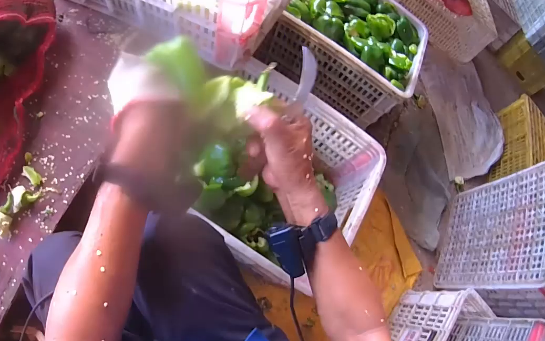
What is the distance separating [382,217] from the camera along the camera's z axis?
37.20 inches

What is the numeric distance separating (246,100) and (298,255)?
192mm

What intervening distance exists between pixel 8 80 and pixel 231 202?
52.1 cm

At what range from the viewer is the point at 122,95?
32.4 centimetres

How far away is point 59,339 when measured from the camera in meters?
0.225

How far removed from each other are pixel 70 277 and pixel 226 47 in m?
0.419

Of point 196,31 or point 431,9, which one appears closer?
point 196,31

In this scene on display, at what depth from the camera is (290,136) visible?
0.371 m

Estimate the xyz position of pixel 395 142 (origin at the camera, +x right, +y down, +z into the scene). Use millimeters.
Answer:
(419, -95, 1027)

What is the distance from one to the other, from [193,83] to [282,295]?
65.0cm

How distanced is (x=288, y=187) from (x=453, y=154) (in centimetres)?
100.9

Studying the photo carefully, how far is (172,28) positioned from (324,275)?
473 mm

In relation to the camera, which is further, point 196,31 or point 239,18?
point 196,31

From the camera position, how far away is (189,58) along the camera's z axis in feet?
1.046

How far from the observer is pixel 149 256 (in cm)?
35.6

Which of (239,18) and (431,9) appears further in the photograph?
(431,9)

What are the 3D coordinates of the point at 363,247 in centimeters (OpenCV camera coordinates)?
(28.1, 21.9, 92.4)

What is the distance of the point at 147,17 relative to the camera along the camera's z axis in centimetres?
52.1

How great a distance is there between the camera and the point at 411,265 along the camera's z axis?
0.933 m

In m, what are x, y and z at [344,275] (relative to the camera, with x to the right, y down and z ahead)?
(0.098, 0.129, 0.392)

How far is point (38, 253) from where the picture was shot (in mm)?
371
